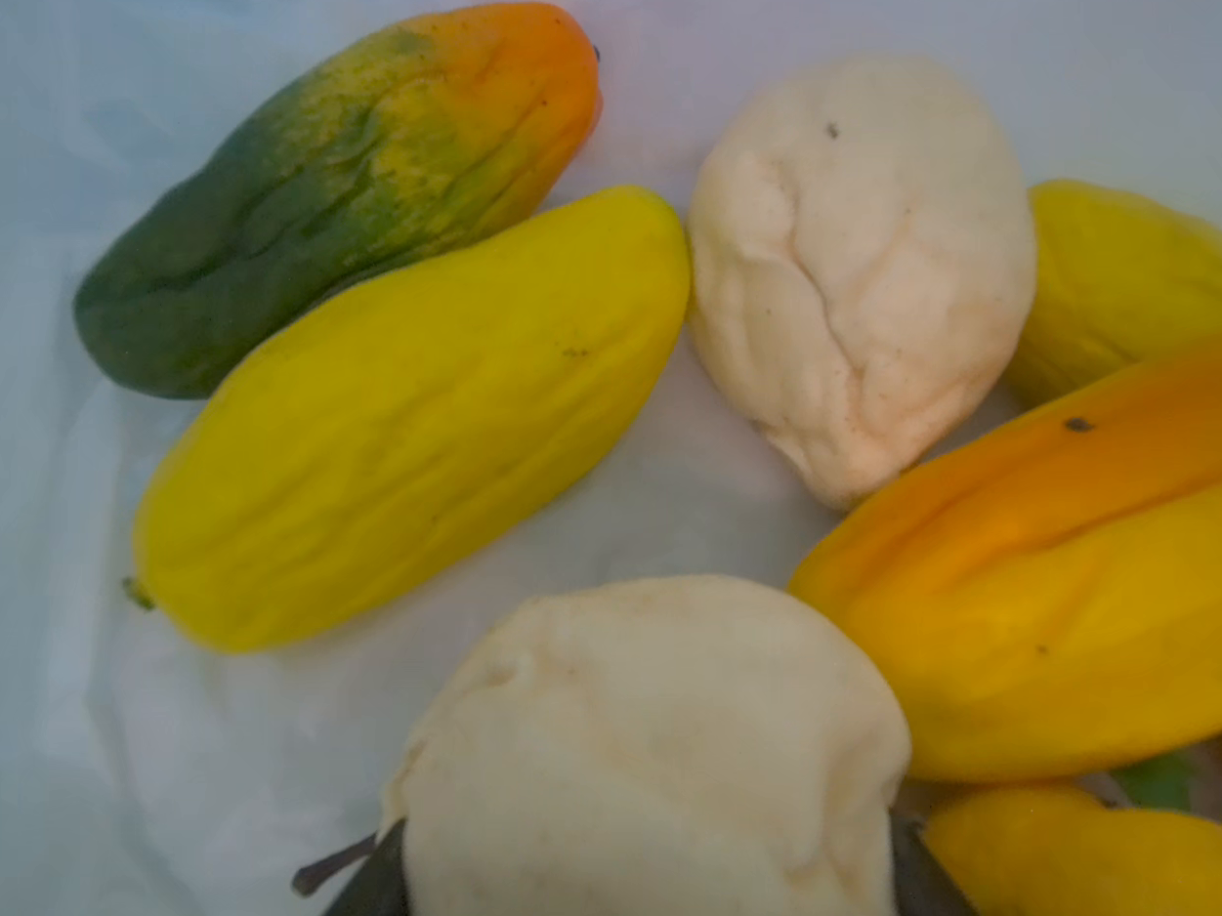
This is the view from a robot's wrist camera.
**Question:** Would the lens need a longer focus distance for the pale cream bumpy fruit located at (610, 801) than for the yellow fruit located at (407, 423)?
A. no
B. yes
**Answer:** A. no

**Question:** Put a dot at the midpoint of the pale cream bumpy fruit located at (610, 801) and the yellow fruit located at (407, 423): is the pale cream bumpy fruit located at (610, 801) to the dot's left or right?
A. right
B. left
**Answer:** A. right

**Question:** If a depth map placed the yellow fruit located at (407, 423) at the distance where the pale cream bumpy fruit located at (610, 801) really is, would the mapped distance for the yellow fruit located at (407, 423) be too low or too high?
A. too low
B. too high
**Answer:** A. too low

